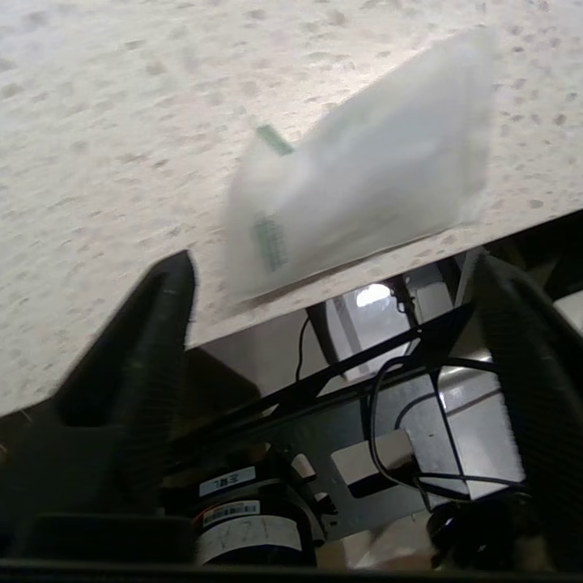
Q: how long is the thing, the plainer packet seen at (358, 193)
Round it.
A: 10 centimetres
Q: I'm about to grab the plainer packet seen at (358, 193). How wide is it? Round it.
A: 5 centimetres
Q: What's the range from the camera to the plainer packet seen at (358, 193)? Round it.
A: 17 centimetres
